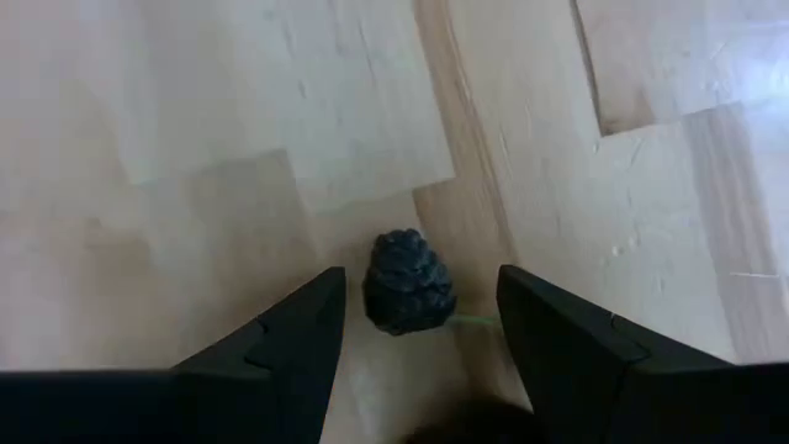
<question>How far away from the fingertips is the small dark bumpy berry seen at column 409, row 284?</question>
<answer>1.1 cm</answer>
